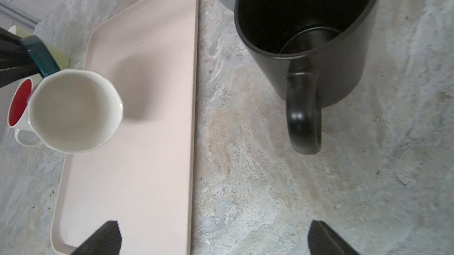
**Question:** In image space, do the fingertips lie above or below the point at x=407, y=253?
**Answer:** above

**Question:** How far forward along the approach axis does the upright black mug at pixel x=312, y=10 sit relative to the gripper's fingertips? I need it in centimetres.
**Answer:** 13.8cm

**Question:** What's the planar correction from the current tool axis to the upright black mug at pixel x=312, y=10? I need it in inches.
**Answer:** right: 3.3in, then up: 3.1in

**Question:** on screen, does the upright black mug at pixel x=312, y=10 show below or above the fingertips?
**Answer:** above

